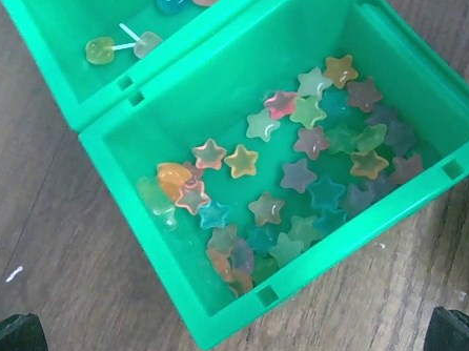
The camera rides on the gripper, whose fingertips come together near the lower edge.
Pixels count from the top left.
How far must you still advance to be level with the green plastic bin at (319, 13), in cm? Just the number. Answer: 16.4
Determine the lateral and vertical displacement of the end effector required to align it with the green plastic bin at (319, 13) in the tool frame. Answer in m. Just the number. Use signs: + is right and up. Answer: (+0.045, +0.064)
